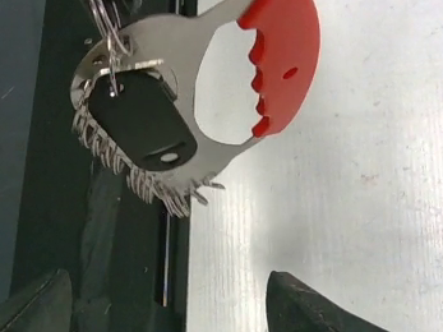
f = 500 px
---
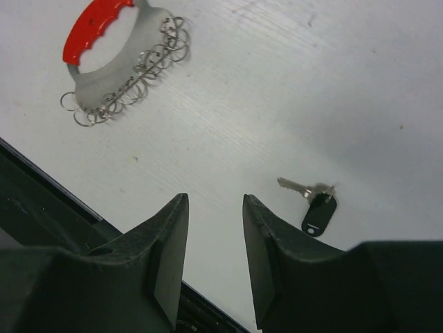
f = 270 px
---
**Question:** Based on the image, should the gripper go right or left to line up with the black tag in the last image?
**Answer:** Right.

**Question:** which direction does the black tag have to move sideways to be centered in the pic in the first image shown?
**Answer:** Right.

